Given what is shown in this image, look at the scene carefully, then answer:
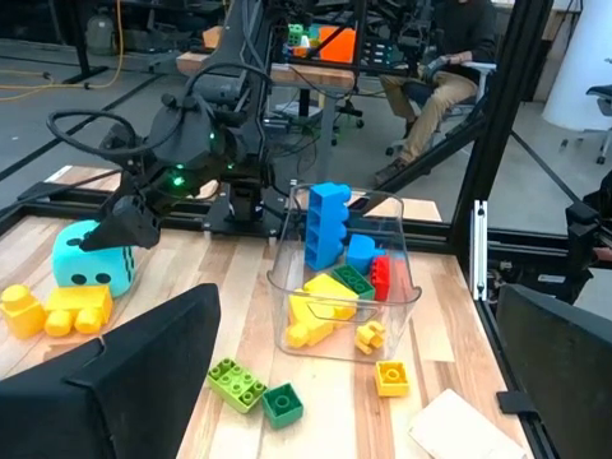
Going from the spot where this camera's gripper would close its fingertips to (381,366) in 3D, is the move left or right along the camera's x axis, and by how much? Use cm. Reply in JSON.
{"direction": "right", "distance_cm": 7.0}

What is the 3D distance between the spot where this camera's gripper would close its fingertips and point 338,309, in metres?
0.355

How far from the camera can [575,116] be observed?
3.901 meters

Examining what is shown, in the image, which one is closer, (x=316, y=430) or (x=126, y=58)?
(x=316, y=430)

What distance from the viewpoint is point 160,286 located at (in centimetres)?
58.4

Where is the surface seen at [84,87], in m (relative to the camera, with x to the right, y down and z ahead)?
(-2.176, -1.403, 4.171)

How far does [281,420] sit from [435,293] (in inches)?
12.21

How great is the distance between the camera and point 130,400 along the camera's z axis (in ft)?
0.221

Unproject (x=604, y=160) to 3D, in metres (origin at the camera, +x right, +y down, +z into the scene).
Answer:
(2.697, -0.627, 3.561)

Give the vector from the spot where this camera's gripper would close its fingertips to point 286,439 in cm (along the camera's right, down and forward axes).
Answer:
(-3.5, 18.7, 29.7)

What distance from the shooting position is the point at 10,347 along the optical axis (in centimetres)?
48.1

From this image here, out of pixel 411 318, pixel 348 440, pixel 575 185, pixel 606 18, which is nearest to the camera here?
pixel 348 440

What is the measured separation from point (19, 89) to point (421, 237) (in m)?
4.473

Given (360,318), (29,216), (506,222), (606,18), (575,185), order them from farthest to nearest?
(606,18)
(575,185)
(506,222)
(29,216)
(360,318)

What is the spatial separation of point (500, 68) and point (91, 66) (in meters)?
4.955

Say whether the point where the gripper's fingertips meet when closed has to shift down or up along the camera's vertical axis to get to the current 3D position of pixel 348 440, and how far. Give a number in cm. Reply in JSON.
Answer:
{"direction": "down", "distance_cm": 19.1}

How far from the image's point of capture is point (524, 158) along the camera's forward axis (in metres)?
3.471

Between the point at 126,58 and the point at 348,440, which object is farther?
the point at 126,58

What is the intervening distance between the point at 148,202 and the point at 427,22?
67.97 inches

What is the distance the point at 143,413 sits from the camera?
71mm

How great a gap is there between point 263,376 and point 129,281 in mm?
233

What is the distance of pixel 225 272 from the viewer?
616 millimetres

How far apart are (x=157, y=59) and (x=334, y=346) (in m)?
4.907

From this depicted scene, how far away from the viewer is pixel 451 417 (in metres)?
0.414

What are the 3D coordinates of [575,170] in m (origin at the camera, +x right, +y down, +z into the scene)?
(2.262, -0.497, 3.328)

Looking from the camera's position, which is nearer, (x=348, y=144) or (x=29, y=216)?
(x=29, y=216)

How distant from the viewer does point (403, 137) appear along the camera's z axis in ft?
11.531
